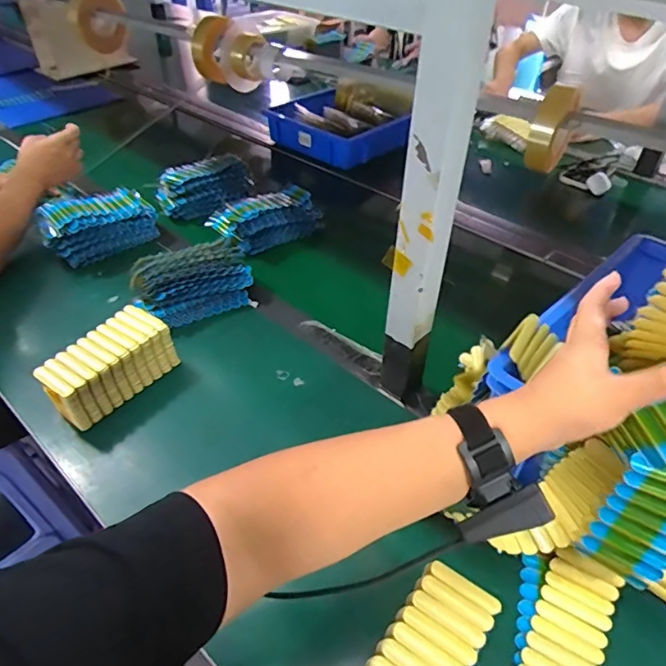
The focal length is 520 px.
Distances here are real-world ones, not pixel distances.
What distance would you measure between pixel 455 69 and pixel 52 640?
478mm

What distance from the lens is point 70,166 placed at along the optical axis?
98.6 cm

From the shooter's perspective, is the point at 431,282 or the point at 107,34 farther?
the point at 107,34

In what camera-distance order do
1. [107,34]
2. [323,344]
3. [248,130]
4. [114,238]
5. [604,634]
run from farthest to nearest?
[107,34]
[248,130]
[114,238]
[323,344]
[604,634]

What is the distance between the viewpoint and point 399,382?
66.0cm

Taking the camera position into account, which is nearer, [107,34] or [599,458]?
[599,458]

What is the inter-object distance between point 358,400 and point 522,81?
149.3cm

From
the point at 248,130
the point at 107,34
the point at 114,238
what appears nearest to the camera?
the point at 114,238

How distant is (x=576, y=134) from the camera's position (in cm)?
141.4

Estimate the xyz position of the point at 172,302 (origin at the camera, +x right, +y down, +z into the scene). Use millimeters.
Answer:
(-238, -46, 770)

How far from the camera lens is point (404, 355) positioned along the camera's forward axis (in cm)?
63.1

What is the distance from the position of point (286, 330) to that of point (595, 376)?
484mm

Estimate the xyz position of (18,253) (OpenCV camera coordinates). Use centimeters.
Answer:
(-54.5, -13.7, 89.7)

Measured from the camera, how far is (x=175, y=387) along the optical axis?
0.718 m

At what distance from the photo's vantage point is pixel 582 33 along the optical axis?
156.7 centimetres

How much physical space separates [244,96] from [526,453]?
4.475 feet

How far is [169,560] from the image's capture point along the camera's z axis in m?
0.332

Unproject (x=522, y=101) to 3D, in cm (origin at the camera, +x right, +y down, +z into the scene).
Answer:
(54.1, -66.3, 148.2)

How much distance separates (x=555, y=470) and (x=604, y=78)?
5.071ft

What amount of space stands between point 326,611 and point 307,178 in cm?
105.9

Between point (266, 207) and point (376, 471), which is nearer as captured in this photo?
point (376, 471)

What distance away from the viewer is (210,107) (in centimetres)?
146.2

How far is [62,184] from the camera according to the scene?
1.008 meters
